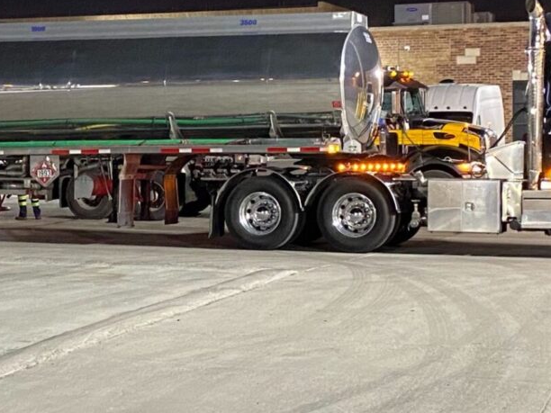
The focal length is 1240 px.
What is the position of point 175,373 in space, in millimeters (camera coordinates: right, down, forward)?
(-719, 1198, 8835)

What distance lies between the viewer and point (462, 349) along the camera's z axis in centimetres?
993

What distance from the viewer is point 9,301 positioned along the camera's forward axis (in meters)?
12.0

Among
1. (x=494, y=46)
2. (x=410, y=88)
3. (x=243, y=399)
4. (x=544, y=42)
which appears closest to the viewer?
(x=243, y=399)

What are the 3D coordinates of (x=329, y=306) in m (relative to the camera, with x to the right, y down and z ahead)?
(0.51, 0.96, 12.02)

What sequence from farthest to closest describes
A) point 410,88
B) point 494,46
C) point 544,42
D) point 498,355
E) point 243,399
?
point 494,46 → point 410,88 → point 544,42 → point 498,355 → point 243,399

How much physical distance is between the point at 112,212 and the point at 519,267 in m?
7.83

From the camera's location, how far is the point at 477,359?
954 centimetres

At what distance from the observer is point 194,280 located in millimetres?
13768

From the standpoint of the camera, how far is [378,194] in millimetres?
17840

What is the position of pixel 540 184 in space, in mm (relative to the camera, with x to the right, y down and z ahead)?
(3605, -298, 17206)

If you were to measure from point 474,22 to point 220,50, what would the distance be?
26353 mm

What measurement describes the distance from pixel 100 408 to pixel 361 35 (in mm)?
11548

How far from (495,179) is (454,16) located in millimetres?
24673

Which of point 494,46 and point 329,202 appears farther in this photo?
point 494,46

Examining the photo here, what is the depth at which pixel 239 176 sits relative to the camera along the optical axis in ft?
61.0

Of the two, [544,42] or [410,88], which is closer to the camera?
[544,42]

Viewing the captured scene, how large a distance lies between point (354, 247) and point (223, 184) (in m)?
2.33

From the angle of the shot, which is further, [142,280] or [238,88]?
[238,88]

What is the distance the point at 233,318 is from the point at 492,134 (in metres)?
17.5

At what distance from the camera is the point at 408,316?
11.5 metres

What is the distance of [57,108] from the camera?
1887 cm

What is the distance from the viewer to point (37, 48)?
19.0m
